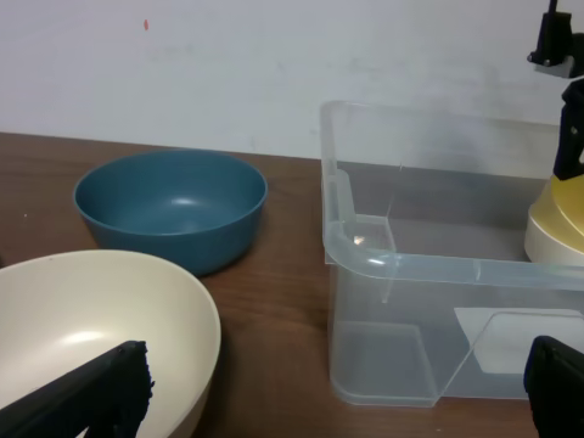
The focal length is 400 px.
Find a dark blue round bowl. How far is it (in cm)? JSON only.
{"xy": [169, 202], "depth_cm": 43.2}
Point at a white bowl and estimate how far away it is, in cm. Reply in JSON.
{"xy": [48, 312], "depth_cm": 27.1}
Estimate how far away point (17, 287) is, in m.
0.261
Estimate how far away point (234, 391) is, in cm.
26.2
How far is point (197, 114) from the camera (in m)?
0.556
